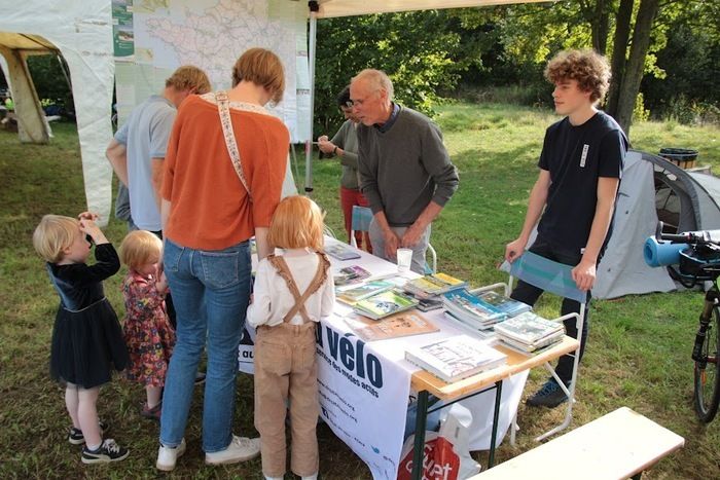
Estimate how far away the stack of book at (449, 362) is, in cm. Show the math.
Endpoints: (405, 351), (505, 358)
Actual size ≈ 33.6 cm
Size in the image = sqrt((505 - 405)^2 + (358 - 351)^2) = 100 px
Focal length ≈ 550 px
Distance from the camera = focal length * actual size / size in the image = 550 * 33.6 / 100 = 184.8 cm
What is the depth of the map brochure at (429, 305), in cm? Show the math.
Endpoints: (416, 306), (443, 302)
Actual size ≈ 10.9 cm
Size in the image = sqrt((443 - 416)^2 + (306 - 302)^2) = 27 px
Distance from the camera = focal length * actual size / size in the image = 550 * 10.9 / 27 = 222.0 cm
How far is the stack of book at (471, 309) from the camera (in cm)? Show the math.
Endpoints: (444, 294), (495, 324)
Actual size ≈ 22.9 cm
Size in the image = sqrt((495 - 444)^2 + (324 - 294)^2) = 59 px
Distance from the camera = focal length * actual size / size in the image = 550 * 22.9 / 59 = 213.5 cm
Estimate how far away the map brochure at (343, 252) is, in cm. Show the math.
Endpoints: (326, 246), (360, 257)
Actual size ≈ 19.8 cm
Size in the image = sqrt((360 - 326)^2 + (257 - 246)^2) = 36 px
Distance from the camera = focal length * actual size / size in the image = 550 * 19.8 / 36 = 302.5 cm
